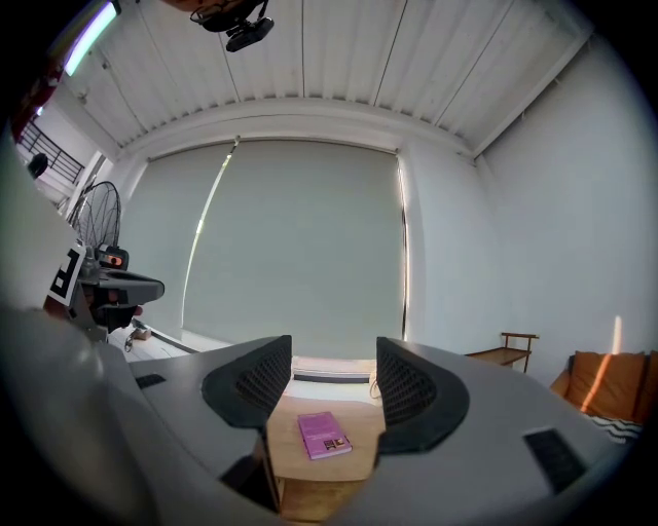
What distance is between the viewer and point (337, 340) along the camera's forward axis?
999 millimetres

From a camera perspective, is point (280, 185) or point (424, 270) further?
point (280, 185)

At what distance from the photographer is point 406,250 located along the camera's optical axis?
118.0 centimetres

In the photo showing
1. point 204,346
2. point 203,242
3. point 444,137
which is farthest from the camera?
point 444,137

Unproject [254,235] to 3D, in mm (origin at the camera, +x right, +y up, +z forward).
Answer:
(-578, 196, 1106)

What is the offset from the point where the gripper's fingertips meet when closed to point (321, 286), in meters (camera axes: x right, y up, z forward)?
(-0.053, -0.121, 0.960)

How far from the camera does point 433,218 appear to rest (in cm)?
103.6

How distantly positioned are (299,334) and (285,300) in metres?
0.254

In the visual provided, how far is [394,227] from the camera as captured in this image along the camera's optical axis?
1.210 m

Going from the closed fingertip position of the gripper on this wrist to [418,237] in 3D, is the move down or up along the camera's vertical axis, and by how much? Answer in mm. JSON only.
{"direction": "up", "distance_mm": 229}

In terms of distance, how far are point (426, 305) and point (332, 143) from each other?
1.694 metres

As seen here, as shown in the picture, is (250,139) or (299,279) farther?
(250,139)

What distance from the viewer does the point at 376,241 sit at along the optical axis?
1.170 meters

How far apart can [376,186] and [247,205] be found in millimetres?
1140

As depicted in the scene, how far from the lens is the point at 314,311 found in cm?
102.8

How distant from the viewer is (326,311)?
1.034m

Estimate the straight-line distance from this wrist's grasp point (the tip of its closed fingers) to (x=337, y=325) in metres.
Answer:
0.996

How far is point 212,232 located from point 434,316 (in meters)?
1.791

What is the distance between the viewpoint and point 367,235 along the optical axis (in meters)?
1.173

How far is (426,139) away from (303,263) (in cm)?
181.9

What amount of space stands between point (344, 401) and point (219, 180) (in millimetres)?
2023

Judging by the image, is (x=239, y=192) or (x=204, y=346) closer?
(x=204, y=346)

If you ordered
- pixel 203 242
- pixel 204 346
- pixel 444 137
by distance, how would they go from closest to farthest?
pixel 204 346 → pixel 203 242 → pixel 444 137

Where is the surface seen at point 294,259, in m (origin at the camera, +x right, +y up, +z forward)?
(-0.254, 0.013, 1.091)

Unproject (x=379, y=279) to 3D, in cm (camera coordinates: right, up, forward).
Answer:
(37.2, -13.9, 111.0)

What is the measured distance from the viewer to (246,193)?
3.861 ft

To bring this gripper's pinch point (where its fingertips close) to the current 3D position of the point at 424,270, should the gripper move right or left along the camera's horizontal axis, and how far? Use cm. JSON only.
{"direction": "right", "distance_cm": 65.6}
